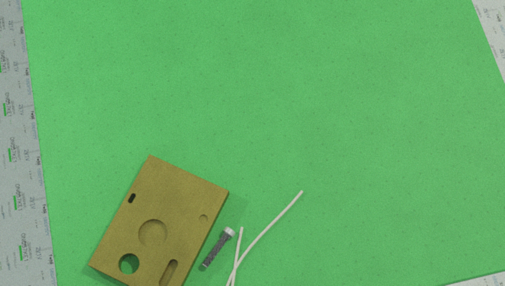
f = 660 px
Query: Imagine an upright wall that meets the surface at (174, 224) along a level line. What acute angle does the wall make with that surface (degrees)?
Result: 90
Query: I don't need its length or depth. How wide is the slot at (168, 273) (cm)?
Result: 1.5
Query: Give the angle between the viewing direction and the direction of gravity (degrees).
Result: 20
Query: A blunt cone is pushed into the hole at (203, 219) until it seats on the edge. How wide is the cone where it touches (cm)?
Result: 1.4
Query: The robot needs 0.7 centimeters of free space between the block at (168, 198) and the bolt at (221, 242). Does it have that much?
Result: Yes
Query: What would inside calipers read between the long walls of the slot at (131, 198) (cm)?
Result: 0.8
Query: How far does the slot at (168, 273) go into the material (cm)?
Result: 1.8
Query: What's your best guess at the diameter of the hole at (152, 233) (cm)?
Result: 4.6
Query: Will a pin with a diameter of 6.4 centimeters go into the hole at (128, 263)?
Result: No
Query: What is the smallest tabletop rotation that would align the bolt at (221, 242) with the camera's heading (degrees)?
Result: 35
